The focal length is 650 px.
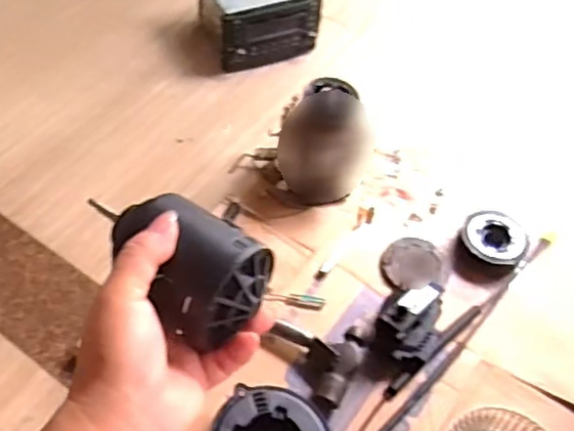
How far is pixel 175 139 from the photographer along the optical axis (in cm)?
119.0

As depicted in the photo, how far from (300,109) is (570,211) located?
1.676 ft

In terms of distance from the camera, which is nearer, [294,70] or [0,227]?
[0,227]

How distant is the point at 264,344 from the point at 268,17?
65.9cm

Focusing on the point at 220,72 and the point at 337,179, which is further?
the point at 220,72

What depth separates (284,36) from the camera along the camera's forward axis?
1.311 m

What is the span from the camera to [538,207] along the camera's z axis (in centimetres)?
118.4

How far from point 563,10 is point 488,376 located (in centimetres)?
109.5

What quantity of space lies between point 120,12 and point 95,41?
10.6 cm

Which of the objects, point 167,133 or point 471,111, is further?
point 471,111

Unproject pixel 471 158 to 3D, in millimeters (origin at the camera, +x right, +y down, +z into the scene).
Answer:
(332, -105, 1240)

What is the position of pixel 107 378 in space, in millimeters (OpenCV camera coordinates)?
(-90, 82, 317)

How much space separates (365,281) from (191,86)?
0.546 m

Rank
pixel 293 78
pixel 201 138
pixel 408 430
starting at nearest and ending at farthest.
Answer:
pixel 408 430
pixel 201 138
pixel 293 78

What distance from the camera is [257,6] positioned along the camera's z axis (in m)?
1.244

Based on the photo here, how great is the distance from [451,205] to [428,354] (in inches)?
12.26

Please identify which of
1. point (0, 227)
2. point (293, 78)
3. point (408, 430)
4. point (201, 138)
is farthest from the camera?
point (293, 78)

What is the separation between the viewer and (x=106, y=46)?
134.3cm

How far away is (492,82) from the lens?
4.936 ft

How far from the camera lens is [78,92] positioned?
4.115 feet

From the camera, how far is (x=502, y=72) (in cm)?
154.1

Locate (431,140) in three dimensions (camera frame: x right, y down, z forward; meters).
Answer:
(0.263, -0.139, 1.251)

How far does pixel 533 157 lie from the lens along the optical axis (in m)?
1.310
